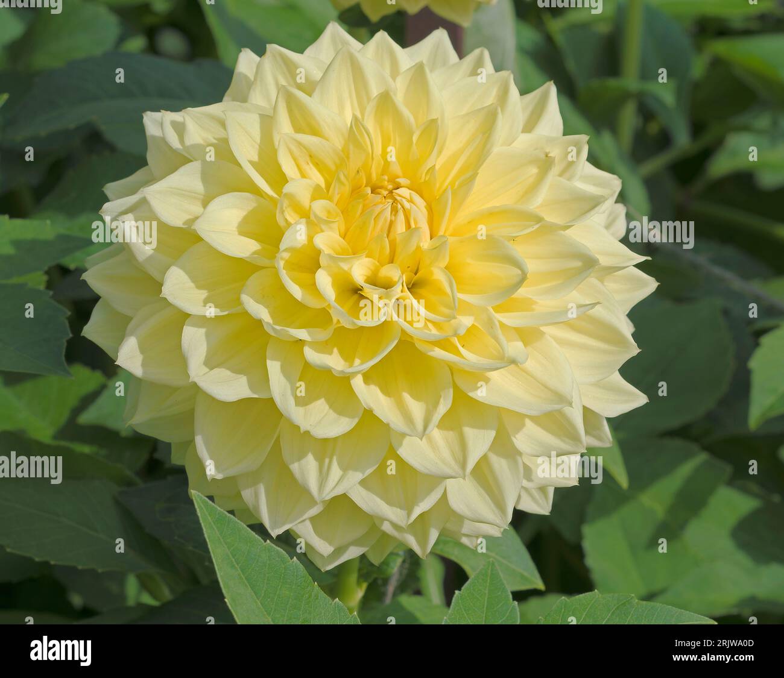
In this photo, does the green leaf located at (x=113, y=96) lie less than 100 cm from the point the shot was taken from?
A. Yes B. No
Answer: A
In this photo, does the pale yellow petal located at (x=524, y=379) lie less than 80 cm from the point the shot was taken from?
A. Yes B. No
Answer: A
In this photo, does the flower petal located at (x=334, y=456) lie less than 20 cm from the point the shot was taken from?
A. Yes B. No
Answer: B
